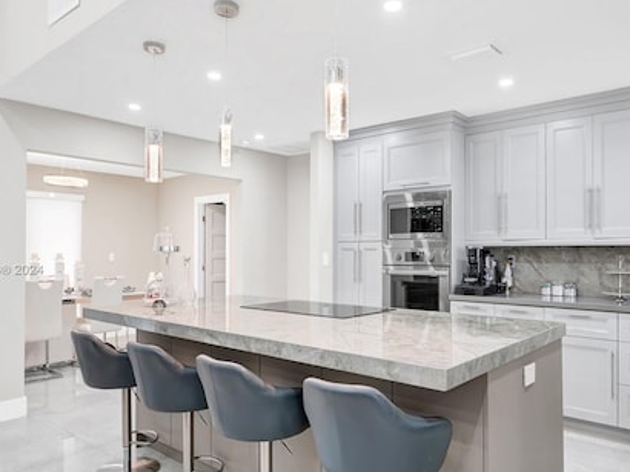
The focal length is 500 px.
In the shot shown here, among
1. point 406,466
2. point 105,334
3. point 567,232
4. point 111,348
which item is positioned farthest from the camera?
point 105,334

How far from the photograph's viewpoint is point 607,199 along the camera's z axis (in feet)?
12.3

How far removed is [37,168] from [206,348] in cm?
665

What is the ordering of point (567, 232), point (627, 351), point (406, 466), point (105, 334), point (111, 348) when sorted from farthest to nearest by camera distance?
point (105, 334) > point (567, 232) > point (627, 351) > point (111, 348) > point (406, 466)

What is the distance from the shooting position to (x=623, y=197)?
3.69 m

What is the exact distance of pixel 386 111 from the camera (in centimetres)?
450

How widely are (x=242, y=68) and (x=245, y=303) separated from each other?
5.32 ft

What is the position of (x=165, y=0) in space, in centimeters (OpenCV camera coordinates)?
(-74, -116, 259)

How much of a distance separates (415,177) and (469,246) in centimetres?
83

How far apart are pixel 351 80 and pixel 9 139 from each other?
2858 mm

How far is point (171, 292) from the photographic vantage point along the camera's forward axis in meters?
3.33

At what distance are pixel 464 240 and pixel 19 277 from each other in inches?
153

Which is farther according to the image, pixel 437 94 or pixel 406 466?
pixel 437 94

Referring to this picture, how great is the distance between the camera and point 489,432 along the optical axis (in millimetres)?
1705

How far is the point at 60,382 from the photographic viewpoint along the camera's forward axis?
5.26 metres

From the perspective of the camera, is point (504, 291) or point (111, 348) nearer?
point (111, 348)

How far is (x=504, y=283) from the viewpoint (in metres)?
4.49

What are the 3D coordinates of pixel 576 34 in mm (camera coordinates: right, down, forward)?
(1514, -1152, 2874)

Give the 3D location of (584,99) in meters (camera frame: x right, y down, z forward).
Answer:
(2.14, -1.07, 3.90)

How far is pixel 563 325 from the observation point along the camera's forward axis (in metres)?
2.17

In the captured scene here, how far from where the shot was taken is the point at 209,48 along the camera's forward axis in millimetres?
3200

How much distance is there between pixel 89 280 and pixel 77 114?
4.60m

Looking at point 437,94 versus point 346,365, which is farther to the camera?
point 437,94
